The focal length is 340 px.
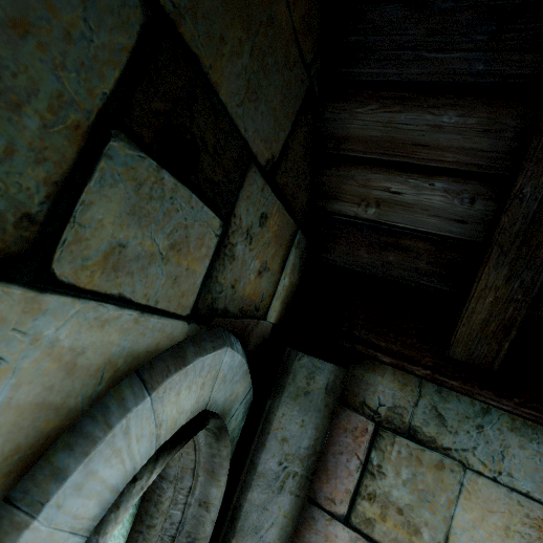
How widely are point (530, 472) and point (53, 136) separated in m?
1.89

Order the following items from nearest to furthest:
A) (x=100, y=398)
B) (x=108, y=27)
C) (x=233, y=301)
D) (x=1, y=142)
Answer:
1. (x=1, y=142)
2. (x=108, y=27)
3. (x=100, y=398)
4. (x=233, y=301)

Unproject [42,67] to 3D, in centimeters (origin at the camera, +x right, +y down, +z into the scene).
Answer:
(-33, -29, 45)

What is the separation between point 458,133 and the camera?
3.94ft

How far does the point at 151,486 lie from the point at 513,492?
1436mm

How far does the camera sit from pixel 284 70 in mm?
1054

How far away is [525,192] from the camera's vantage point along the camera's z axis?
3.63 ft

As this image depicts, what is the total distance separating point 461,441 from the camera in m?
1.50

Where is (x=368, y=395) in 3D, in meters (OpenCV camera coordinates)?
(0.45, 0.58, 1.65)

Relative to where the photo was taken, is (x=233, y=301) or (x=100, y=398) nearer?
(x=100, y=398)

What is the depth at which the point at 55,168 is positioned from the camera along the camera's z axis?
50cm

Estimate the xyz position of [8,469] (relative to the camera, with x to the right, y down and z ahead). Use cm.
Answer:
(-47, 35, 59)

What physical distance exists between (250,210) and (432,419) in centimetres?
122

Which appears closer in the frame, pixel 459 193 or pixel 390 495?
pixel 459 193

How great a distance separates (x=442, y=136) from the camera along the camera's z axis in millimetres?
1228

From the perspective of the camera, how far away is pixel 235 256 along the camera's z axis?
1113 mm

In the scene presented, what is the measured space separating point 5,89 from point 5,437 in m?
0.56

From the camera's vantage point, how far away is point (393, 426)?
159cm

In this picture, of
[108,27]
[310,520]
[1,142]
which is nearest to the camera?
[1,142]

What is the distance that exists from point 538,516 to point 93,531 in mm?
1552

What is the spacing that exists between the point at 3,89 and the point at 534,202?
1.37 metres

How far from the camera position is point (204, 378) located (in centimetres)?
107

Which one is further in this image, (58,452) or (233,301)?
(233,301)
